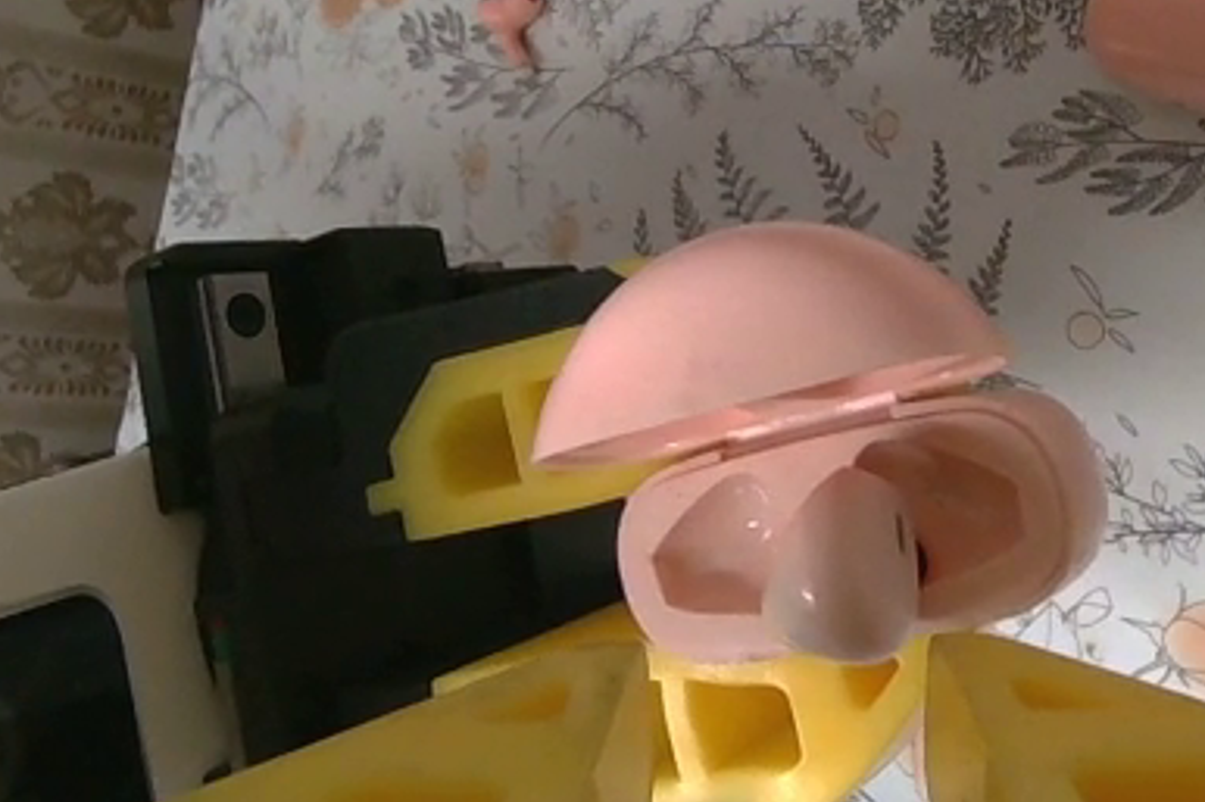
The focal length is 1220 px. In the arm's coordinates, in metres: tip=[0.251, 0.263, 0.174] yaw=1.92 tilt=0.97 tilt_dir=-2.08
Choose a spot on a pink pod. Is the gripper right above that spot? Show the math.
Pink pod: at (860, 500)
Spot straight below the gripper: (888, 674)
Gap right in the image ≈ -0.003 m
Gap up in the image ≈ 0.014 m
Image right, in the arm's axes = (cos(yaw), sin(yaw)) = (cos(1.92), sin(1.92)) = (-0.342, 0.940)
Image up, in the arm's axes = (-sin(yaw), cos(yaw)) = (-0.940, -0.342)
Move = gap right · image right + gap up · image up = -0.003 · (-0.342, 0.940) + 0.014 · (-0.940, -0.342) = (-0.012, -0.008) m
Target = tip + move = (0.251, 0.263) + (-0.012, -0.008) = (0.239, 0.255) m
Distance to move = √((-0.012)² + (-0.008)²) = 0.014 m
Lined up (within 0.02 m)? 0.014 < 0.02, so yes
